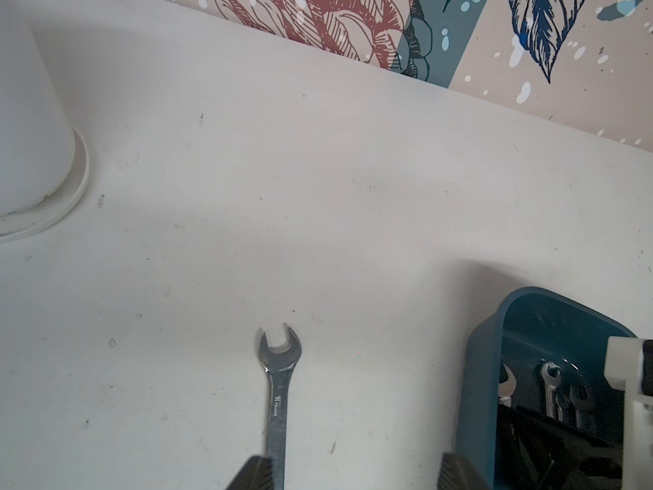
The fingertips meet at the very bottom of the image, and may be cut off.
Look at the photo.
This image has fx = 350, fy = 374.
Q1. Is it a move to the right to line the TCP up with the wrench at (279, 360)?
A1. no

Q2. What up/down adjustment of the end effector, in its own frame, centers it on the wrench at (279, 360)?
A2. 9.1 centimetres down

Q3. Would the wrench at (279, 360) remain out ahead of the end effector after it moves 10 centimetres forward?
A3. yes

